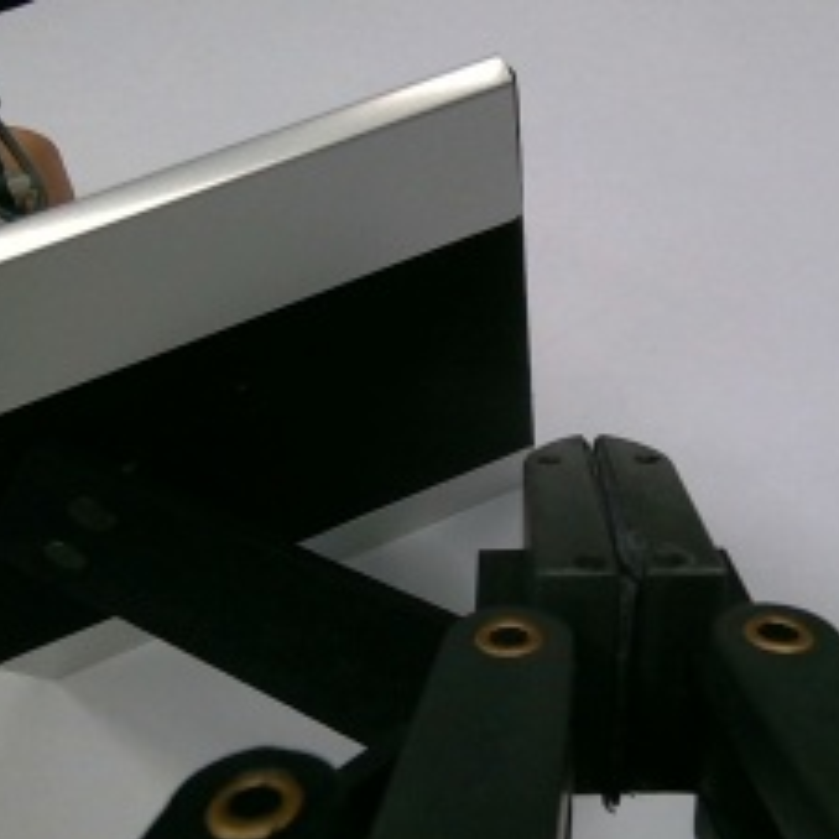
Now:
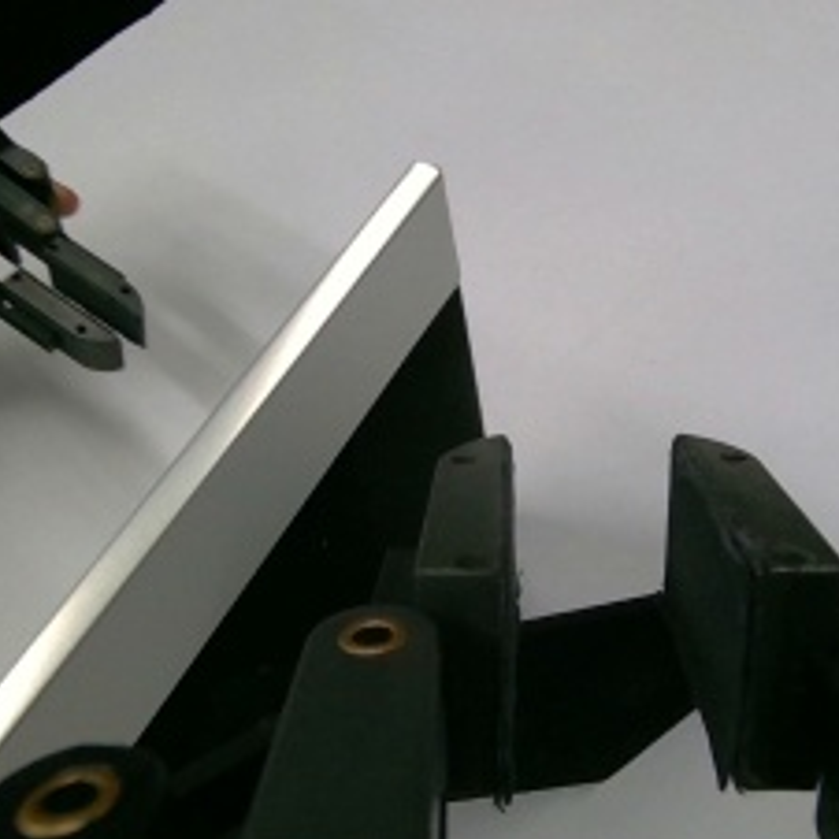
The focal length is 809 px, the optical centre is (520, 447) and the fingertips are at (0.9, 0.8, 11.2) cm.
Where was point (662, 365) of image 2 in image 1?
[660, 358]
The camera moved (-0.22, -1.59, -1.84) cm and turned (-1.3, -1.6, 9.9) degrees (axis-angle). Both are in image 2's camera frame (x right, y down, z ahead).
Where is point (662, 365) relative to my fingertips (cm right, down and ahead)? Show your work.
Match in image 1: (660, 358)
Lens distortion: small
Without the rotation = (660, 358) rotated by (1.3, 1.6, -9.9) degrees = (665, 314)
Parallax in y = 314 − 365 = -51 px
Pixels from centre = 314 − 447 = -133 px
Depth = (focal length × move down − pixels from centre × move ahead) / parallax = (809 × (-1.59) − (-133) × (-1.84)) / (-51) = (-1286.31 − 244.72) / (-51) = -1531.03 / (-51) = 30.0 cm
Right of the camera = (x − centre x) × depth / focal length = (662 − 520) × 30.0 / 809 = 5.3 cm
Down from the camera = (y − centre y) × depth / focal length = (365 − 447) × 30.0 / 809 = -3.0 cm
From the fingertips = (right, down, depth) − fingertips = (5.3, -3.0, 30.0) − (0.9, 0.8, 11.2) = (4.4, -3.8, 18.8) cm
Between the fingers? no
